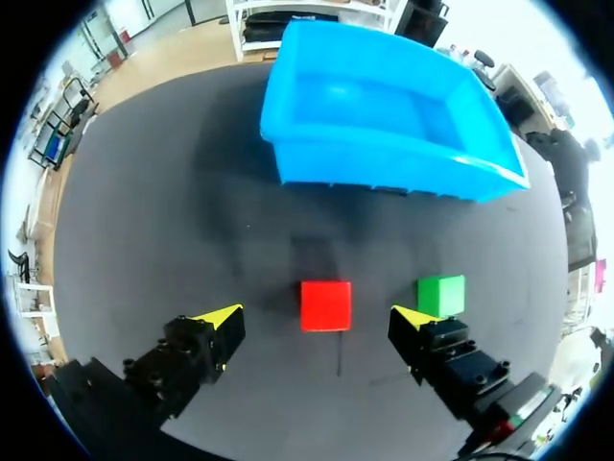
breadth of the red cube near (324, 300): 2.9 cm
spatial distance the red cube near (324, 300) to the blue plastic box near (367, 108): 18.4 cm
the green cube near (439, 293) vs the blue plastic box near (367, 108) nearer camera: The green cube
